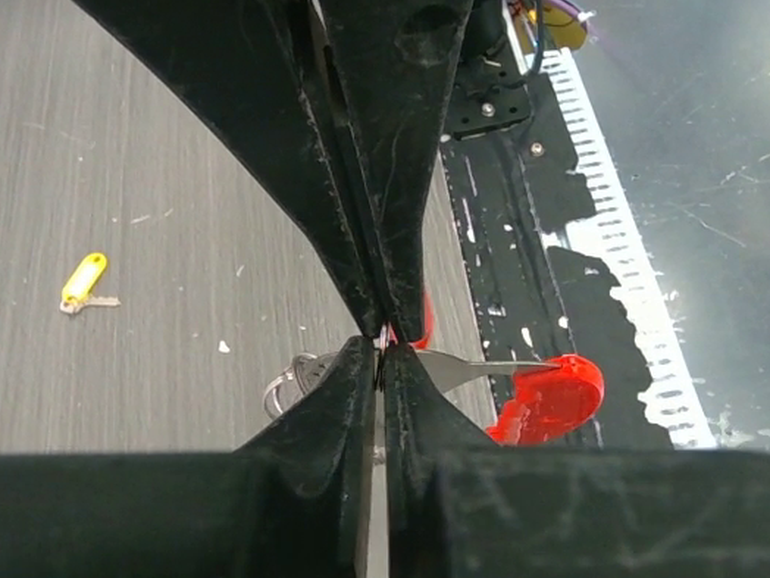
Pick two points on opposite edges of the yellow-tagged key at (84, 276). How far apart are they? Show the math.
Real span ≈ 4.9 cm
Edges: (69, 304), (98, 253)
Span in the image = √((98 - 69)² + (304 - 253)²) = 59 px
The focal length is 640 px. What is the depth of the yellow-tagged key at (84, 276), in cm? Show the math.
Distance = focal length × real span / span in the image = 640 × 4.9 / 59 = 53.2 cm
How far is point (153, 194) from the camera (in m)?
0.563
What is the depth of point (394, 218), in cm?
10.7
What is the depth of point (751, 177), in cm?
46.6
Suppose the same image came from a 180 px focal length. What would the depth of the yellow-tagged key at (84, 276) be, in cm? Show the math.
Distance = focal length × real span / span in the image = 180 × 4.9 / 59 = 14.9 cm
